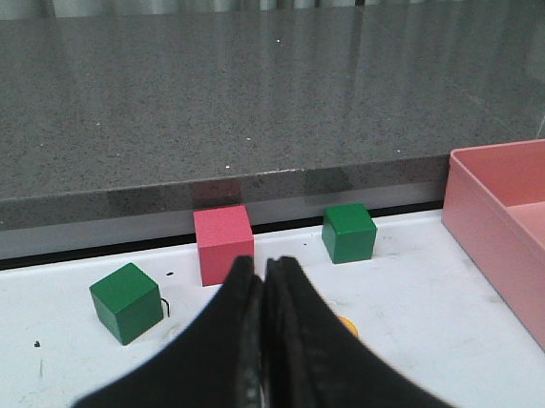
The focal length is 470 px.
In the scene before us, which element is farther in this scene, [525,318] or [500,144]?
[500,144]

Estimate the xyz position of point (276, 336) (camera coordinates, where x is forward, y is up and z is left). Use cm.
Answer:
(10.2, -2.8, -0.1)

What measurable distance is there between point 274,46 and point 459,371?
2.099ft

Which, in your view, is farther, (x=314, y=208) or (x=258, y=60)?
(x=258, y=60)

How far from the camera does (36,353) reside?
1.514 feet

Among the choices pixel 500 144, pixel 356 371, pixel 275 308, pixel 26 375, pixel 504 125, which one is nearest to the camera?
pixel 356 371

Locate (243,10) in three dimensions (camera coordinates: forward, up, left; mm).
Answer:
(1055, 441, 65)

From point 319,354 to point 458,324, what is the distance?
0.468 meters

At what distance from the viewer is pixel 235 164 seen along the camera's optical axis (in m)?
0.552

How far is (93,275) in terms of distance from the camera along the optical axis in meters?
0.541

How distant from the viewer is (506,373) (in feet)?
1.479

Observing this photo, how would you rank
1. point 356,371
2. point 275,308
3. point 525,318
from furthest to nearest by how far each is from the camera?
point 525,318 > point 275,308 > point 356,371

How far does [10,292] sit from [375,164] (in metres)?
0.437

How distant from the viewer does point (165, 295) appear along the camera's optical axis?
519 millimetres

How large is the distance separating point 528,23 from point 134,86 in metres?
0.850

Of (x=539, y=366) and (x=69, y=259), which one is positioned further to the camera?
(x=69, y=259)

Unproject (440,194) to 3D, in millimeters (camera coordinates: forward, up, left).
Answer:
(623, 12, -223)

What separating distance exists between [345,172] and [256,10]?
648 mm

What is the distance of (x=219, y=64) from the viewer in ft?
2.613

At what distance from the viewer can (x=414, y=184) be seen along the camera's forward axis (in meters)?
0.600

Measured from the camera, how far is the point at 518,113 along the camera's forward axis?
2.200 ft

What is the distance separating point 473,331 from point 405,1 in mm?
906

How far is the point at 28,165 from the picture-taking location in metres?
0.542
